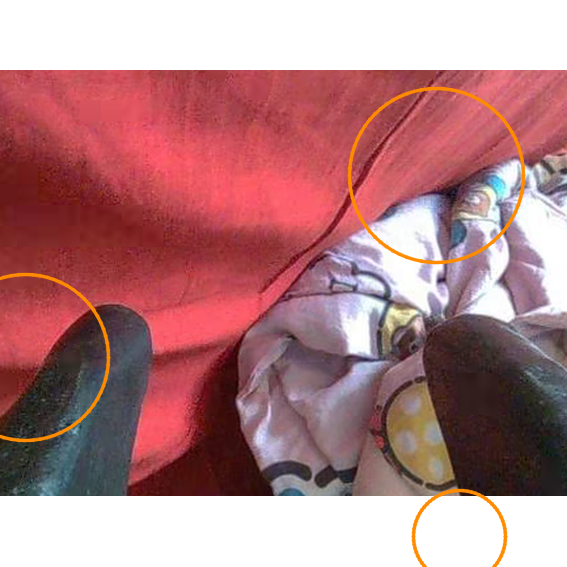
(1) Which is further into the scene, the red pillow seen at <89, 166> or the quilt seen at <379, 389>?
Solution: the quilt
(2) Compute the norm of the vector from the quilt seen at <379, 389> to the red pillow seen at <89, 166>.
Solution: approx. 30.4cm
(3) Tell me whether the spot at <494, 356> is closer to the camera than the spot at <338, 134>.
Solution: yes
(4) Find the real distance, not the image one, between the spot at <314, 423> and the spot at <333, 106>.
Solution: approx. 26.9cm
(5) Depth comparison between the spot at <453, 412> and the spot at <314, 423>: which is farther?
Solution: the spot at <314, 423>
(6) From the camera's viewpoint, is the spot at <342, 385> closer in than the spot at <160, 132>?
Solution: no
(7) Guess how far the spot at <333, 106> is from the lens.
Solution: approx. 16.1cm
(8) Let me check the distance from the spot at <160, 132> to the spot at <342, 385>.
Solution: approx. 29.4cm
